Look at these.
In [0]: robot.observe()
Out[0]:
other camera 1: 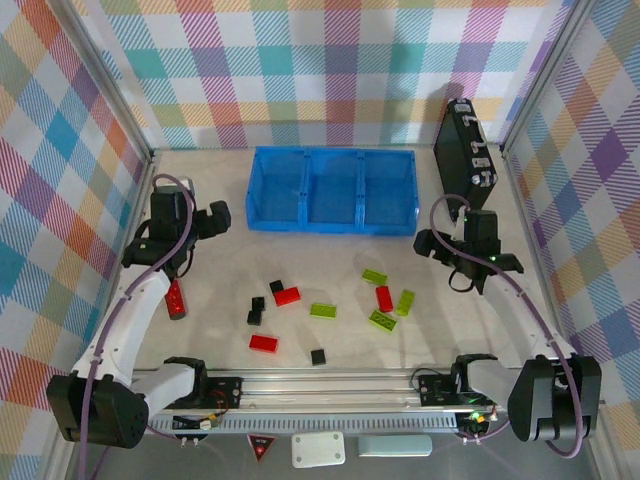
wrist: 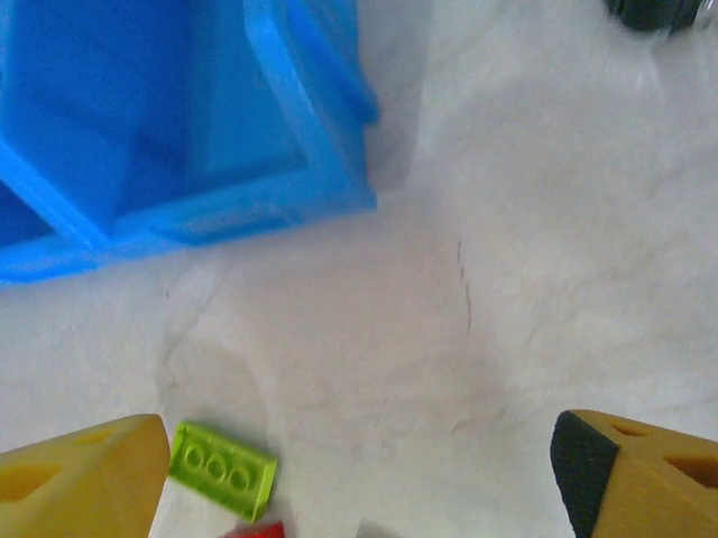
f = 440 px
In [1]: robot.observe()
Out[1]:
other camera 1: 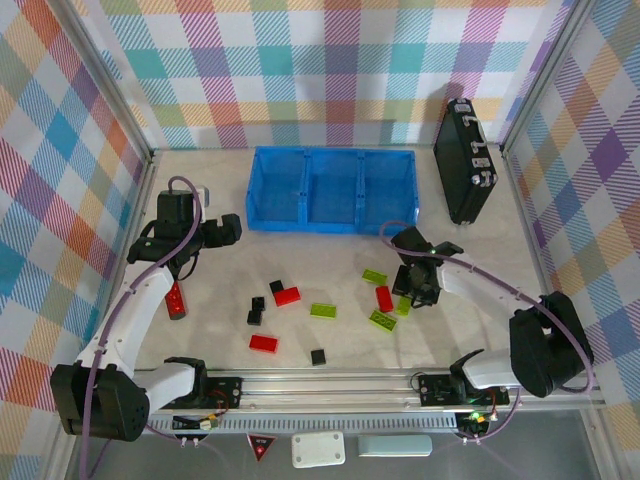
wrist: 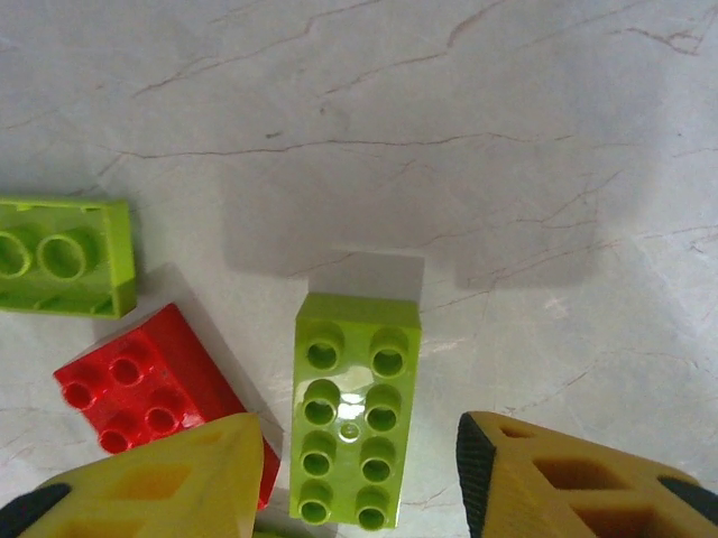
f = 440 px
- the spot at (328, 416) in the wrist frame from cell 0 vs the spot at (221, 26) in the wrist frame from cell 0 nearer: spot at (328, 416) in the wrist frame from cell 0
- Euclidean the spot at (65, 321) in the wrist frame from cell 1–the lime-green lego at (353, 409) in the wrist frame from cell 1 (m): 0.094
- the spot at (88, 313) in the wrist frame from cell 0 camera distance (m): 0.314
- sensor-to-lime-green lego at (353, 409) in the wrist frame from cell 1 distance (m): 0.115
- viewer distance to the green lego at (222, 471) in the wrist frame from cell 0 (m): 0.237
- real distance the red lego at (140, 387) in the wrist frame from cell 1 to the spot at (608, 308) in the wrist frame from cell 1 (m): 0.131
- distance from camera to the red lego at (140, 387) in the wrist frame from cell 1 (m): 0.118
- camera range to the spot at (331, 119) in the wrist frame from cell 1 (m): 0.114
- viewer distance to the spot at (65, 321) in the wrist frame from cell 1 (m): 0.135
